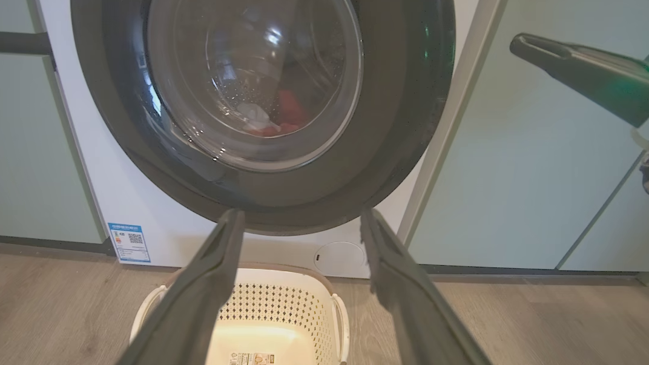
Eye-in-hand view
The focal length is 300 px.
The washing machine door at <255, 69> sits 46 cm from the camera.
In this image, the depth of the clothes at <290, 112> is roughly 49 cm.
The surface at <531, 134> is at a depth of 53 cm.
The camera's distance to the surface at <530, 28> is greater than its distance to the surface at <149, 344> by 38 cm.
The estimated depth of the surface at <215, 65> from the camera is 45 cm.
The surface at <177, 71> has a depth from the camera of 45 cm.
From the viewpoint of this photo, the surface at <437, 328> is 6 cm away.
